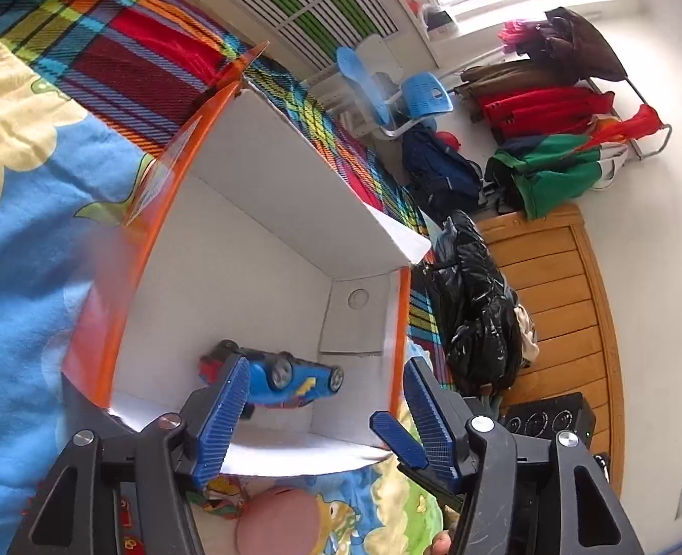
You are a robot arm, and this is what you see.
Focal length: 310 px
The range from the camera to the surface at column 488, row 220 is 43.8 inches.
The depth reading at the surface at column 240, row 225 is 9.7 inches.
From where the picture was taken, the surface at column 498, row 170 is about 44.5 inches away.
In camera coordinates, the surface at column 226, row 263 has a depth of 9.1 inches.
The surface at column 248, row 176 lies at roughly 8.4 inches from the camera.
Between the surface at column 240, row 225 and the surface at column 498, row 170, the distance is 48.0 inches.
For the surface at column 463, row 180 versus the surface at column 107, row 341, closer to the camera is the surface at column 107, row 341.
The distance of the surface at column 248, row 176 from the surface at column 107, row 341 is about 6.4 inches.
